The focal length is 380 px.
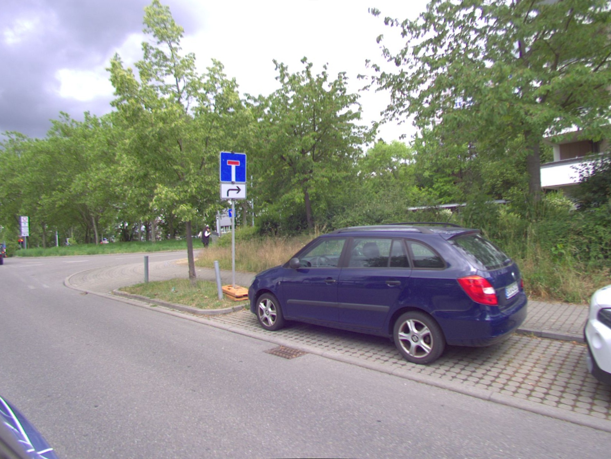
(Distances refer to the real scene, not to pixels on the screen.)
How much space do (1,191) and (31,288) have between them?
3780 cm

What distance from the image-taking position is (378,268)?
16.5ft

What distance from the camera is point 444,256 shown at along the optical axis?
13.5 ft

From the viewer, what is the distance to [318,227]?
12.1 metres

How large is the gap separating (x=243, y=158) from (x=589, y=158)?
7402 mm

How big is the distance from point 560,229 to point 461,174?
5522 cm

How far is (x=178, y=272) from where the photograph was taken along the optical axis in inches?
554

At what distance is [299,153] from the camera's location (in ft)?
37.2

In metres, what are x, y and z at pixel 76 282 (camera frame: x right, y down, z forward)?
(-7.96, 1.77, 13.48)

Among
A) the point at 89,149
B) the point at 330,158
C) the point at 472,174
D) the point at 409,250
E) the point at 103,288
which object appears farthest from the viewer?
the point at 472,174

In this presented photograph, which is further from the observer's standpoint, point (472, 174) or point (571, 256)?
point (472, 174)

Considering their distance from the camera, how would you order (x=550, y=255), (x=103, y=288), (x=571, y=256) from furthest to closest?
(x=103, y=288), (x=550, y=255), (x=571, y=256)

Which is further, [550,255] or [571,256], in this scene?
[550,255]

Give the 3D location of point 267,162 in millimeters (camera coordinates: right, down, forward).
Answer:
(-1160, -2033, 11876)

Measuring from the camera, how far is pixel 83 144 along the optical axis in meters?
39.7

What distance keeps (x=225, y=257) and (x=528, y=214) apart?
10.2 metres

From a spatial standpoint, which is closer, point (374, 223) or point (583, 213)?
point (583, 213)

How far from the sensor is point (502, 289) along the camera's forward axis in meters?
3.76

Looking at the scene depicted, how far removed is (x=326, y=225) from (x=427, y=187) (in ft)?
148

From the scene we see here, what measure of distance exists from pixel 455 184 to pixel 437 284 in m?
55.9

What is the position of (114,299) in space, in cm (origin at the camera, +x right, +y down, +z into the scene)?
(-493, 175, 999)

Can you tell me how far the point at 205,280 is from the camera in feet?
37.6

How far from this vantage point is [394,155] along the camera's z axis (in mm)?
52261
